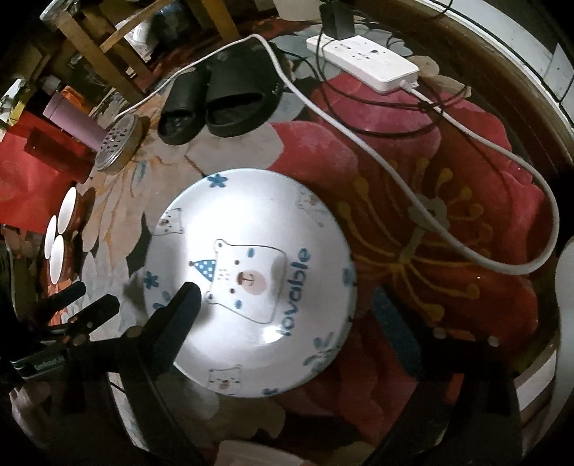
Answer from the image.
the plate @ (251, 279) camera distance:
7.1 inches
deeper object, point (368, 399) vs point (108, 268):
point (108, 268)
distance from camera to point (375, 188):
8.1 inches
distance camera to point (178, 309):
3.3 inches
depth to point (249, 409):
6.7 inches
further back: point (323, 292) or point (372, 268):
point (372, 268)
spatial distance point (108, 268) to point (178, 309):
12.3 inches
